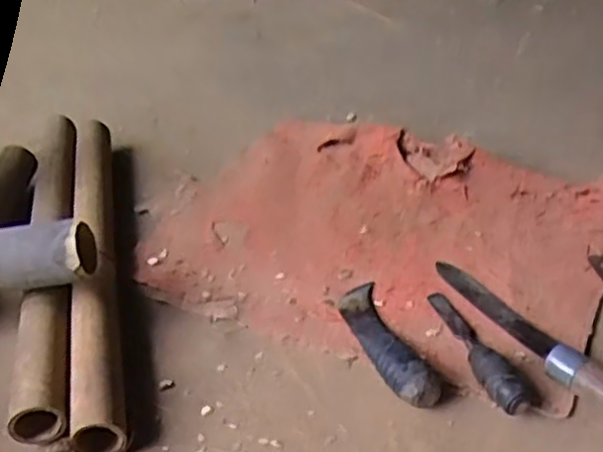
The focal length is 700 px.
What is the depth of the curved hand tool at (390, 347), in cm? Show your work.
Edge pixels: (349, 290), (432, 407)
True size across the line of sight ~ 16.2 cm
Size in the image = sqrt((432 - 349)**2 + (407 - 290)**2) = 143 px
Distance = focal length * true size / size in the image = 700 * 16.2 / 143 = 79.3 cm
